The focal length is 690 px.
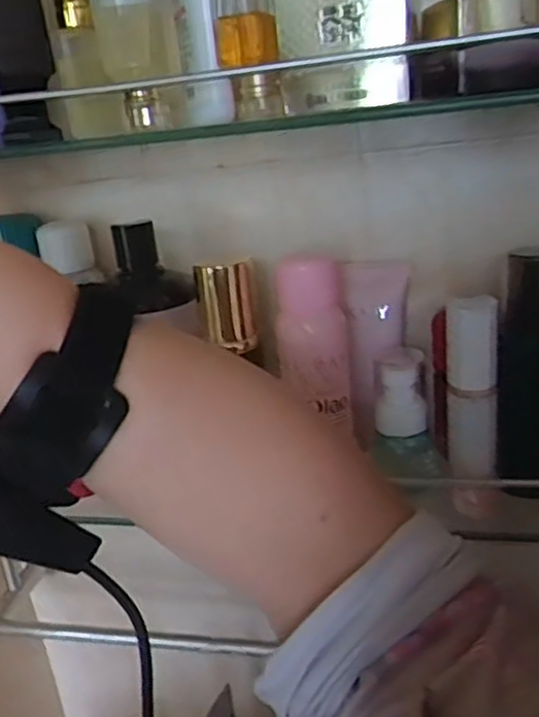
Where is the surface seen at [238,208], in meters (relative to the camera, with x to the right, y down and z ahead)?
(-0.022, -0.107, 0.495)

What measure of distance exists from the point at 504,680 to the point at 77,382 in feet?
0.572

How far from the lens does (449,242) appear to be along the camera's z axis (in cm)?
45.0

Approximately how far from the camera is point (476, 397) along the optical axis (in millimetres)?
394

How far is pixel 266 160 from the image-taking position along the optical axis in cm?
47.7

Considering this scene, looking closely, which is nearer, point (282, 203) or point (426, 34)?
point (426, 34)

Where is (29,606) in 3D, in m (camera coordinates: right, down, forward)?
(-0.233, 0.240, 0.666)

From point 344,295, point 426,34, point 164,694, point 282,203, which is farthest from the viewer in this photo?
point 164,694

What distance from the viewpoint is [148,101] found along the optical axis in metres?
0.406

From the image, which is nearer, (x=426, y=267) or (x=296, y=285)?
(x=296, y=285)

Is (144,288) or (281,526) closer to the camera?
(281,526)

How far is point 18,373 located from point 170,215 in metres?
0.295

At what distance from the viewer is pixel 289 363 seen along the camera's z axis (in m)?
0.420

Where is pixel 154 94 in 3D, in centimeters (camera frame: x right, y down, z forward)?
(-6.7, -15.3, 40.5)

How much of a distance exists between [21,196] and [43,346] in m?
0.321

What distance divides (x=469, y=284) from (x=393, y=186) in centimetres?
8.4

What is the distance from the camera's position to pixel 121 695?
0.662 meters

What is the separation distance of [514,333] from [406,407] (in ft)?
0.268

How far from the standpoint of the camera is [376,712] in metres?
0.230

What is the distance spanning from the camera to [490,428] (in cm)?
39.8

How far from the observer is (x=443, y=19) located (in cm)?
36.1

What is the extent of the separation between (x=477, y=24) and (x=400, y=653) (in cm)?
32.7

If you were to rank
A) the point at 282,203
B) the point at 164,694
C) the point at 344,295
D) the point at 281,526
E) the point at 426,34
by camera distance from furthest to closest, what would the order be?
the point at 164,694 > the point at 282,203 > the point at 344,295 > the point at 426,34 > the point at 281,526
